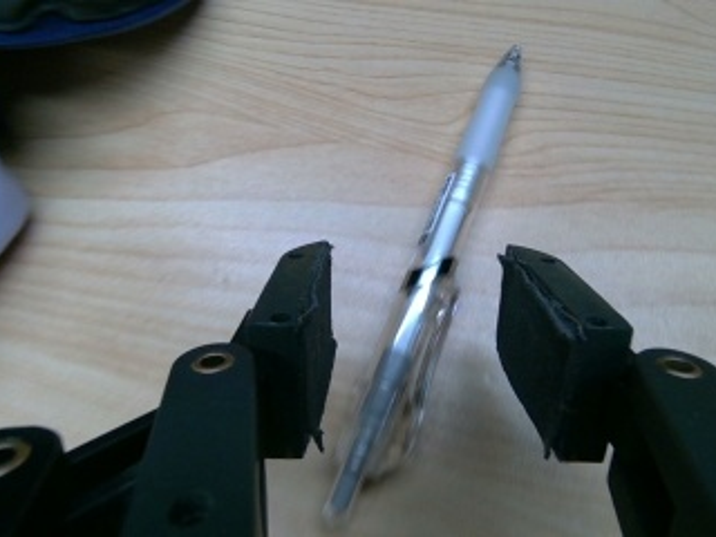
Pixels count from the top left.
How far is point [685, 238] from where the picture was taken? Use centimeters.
13.0 cm.

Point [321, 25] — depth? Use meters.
0.177 m.

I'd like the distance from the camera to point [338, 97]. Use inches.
6.3 in.

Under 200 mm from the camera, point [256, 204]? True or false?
True.

